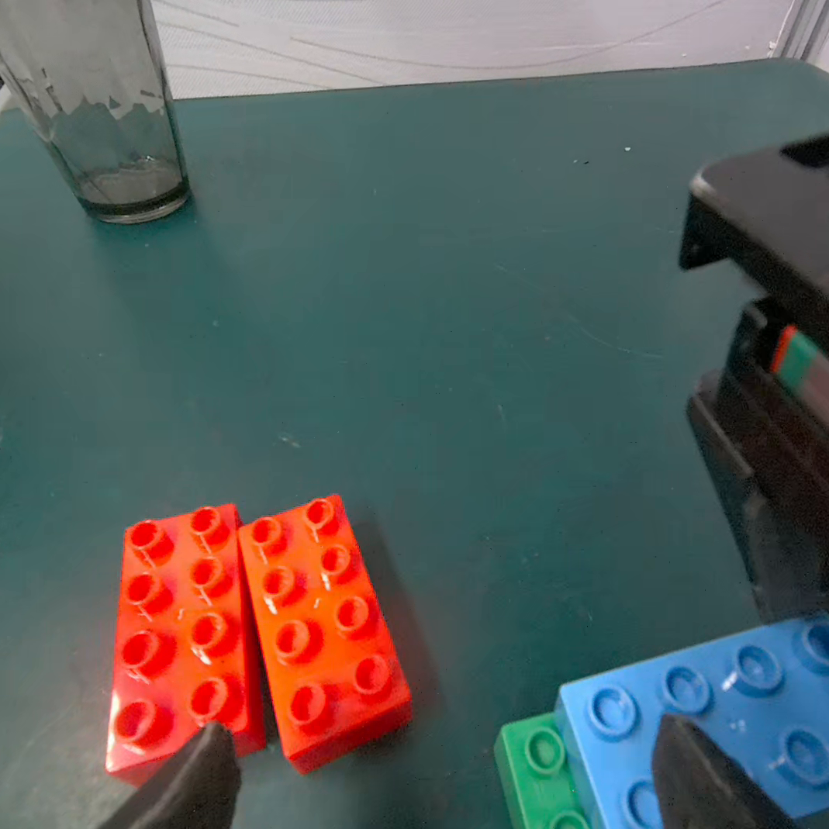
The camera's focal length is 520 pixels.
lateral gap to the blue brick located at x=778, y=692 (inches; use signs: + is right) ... 3
